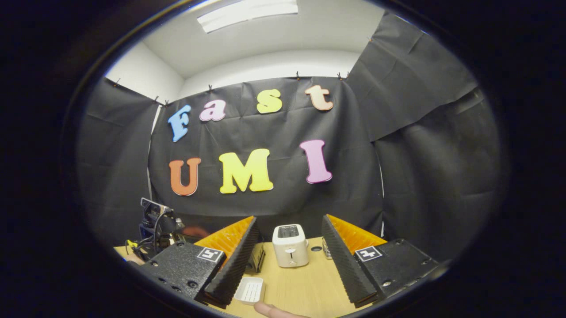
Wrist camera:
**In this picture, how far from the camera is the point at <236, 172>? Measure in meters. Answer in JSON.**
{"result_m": 0.919}

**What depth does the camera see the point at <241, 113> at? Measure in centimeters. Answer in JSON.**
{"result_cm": 102.1}

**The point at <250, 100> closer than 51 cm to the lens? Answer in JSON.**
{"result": false}

